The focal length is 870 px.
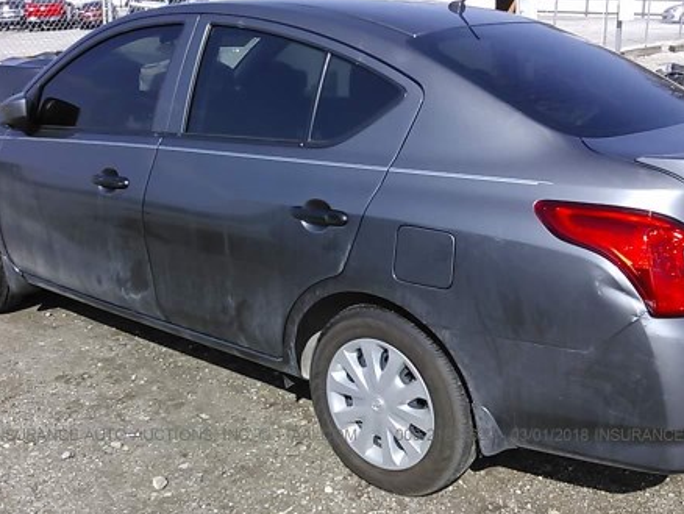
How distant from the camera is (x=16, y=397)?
3.88 metres

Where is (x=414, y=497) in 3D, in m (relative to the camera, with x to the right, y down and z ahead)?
(0.25, 0.84, 3.04)

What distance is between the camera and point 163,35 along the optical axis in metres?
3.67

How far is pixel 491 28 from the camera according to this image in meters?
3.36

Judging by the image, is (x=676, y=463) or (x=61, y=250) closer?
(x=676, y=463)

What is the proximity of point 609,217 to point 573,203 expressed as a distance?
109mm

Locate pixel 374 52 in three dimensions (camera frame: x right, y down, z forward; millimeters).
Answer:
(111, -705, 2983)

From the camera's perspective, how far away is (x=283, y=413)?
12.1ft

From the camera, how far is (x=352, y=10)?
3.30 meters

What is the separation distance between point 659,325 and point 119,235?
7.40ft

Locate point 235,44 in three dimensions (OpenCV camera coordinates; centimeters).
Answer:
(-42, -83, 343)

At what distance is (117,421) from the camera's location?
3.66 m

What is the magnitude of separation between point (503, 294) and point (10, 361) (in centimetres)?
270

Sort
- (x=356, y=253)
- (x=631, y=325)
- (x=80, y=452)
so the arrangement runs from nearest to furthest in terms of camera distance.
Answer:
(x=631, y=325) → (x=356, y=253) → (x=80, y=452)

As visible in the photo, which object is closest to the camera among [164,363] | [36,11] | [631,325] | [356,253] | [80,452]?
[631,325]

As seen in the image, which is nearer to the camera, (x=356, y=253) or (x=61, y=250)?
(x=356, y=253)

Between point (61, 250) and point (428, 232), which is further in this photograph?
point (61, 250)

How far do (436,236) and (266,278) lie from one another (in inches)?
30.4

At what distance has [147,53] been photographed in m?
3.74

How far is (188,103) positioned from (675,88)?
6.49 ft

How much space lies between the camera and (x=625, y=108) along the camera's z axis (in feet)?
9.84

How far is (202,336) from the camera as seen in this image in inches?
140

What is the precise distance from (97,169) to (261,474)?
1.48m
